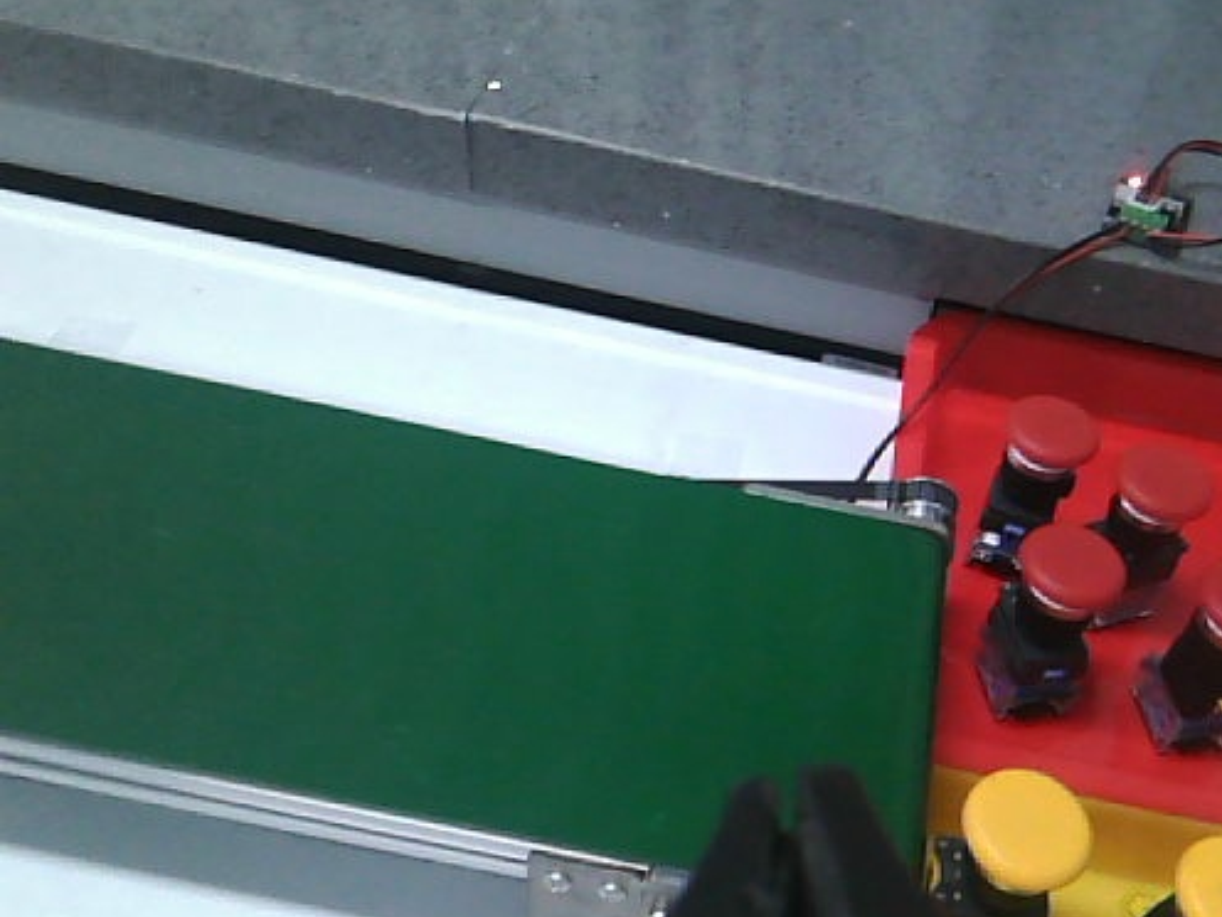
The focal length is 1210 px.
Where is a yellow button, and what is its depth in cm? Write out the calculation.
Position in the image: (1026, 827)
Edge pixels: (998, 772), (1055, 886)
Apparent size = sqrt((1055 - 998)^2 + (886 - 772)^2) = 127 px
Real size ≈ 3.7 cm
Depth = focal length * real size / apparent size = 1210 * 3.7 / 127 = 35.3 cm
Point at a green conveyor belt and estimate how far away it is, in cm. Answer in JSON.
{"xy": [264, 590], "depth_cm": 38.3}
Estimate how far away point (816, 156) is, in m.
0.547
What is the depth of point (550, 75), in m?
0.558
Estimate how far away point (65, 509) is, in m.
0.393
